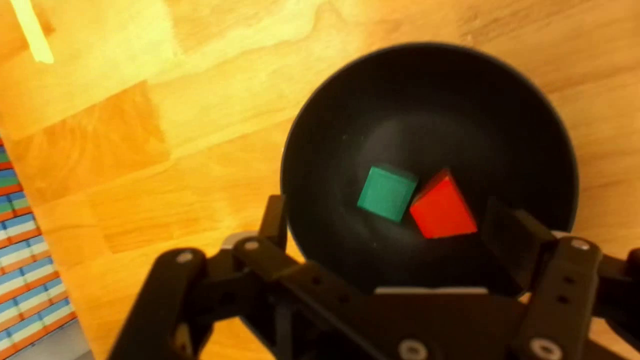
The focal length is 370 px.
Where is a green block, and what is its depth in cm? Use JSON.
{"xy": [386, 195], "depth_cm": 26.2}
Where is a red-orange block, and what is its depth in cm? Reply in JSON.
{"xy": [444, 210], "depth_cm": 21.7}
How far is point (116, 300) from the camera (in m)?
0.427
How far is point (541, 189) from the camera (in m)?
0.220
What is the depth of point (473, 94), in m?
0.236
